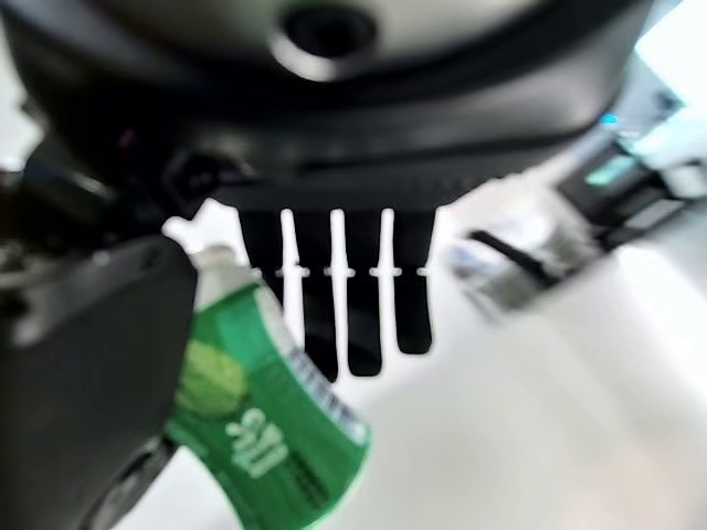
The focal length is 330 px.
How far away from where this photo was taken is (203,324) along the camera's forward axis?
0.078 meters

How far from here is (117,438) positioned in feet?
0.203

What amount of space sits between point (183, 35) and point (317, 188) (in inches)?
1.25

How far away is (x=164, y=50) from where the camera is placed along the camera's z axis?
0.041 m

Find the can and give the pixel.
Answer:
[266,432]

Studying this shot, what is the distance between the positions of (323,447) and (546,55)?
94 mm

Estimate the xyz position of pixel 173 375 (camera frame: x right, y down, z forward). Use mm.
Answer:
(-37, 21, 69)

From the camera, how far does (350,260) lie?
12.3cm

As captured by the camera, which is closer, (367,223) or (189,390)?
(189,390)

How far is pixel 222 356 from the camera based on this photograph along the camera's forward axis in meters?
0.080

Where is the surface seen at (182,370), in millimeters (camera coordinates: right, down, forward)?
(-36, 20, 70)

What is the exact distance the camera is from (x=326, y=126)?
50 millimetres

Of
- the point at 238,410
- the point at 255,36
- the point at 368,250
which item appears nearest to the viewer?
the point at 255,36

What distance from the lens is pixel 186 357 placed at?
71 mm

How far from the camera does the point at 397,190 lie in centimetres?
7.6

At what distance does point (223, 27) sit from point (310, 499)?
0.101m

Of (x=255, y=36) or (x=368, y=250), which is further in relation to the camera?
(x=368, y=250)
